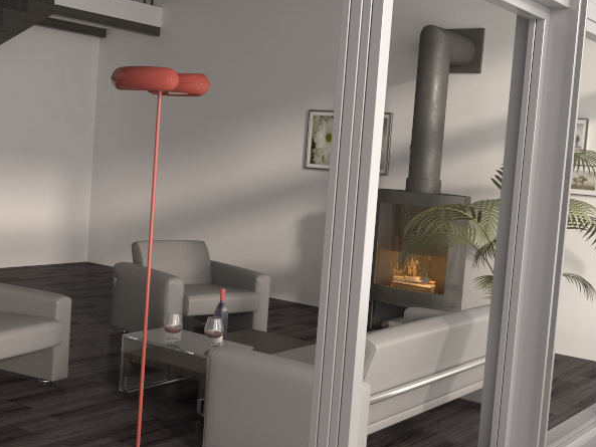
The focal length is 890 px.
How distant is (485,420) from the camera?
168 inches

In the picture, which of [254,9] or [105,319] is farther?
[254,9]

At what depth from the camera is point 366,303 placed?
9.29 ft

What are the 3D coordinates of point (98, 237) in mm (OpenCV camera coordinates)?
(-2381, 168, 10578)

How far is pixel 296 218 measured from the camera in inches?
351

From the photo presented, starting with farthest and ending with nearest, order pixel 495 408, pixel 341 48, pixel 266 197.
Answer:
1. pixel 266 197
2. pixel 495 408
3. pixel 341 48

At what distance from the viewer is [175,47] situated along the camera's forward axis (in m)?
9.80

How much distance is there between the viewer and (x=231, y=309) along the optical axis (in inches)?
261

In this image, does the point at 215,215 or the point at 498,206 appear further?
the point at 215,215

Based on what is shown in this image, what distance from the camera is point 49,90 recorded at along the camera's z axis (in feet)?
32.8

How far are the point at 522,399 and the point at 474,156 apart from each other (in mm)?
3919

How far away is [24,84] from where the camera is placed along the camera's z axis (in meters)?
9.70

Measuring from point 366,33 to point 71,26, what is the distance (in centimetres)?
794

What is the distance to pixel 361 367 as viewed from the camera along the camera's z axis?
285 cm

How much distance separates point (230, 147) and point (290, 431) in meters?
5.72

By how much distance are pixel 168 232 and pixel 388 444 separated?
223 inches

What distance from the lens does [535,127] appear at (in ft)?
13.3

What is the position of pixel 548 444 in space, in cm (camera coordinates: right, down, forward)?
(135, 120, 487)

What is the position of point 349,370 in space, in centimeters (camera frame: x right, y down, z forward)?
(16, 46, 283)

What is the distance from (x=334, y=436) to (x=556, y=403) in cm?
338

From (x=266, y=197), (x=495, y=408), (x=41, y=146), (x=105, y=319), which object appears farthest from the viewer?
(x=41, y=146)

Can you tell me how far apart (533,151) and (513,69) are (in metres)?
0.40

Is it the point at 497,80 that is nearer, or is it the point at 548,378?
the point at 548,378
